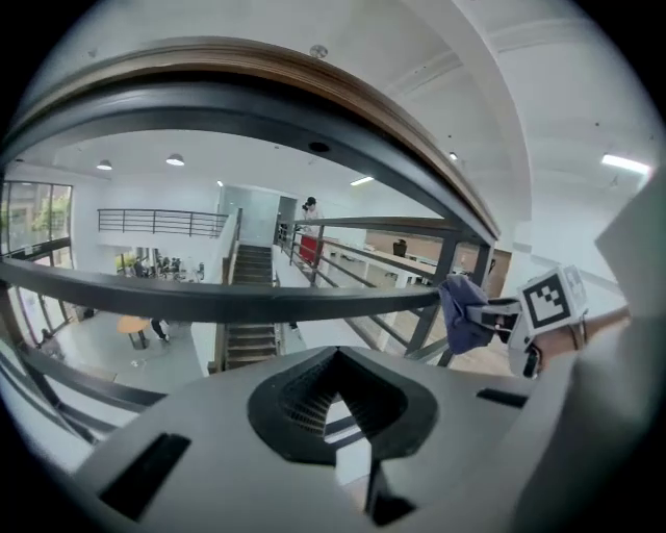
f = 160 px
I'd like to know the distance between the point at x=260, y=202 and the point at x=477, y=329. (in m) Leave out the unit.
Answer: 8.296
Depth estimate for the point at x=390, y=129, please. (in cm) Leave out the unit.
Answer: 14.5
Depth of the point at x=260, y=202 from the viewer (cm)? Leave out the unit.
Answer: 679.1
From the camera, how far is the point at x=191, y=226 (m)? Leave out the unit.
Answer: 4.457
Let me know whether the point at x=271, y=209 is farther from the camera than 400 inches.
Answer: No.
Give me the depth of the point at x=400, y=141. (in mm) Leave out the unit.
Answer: 146
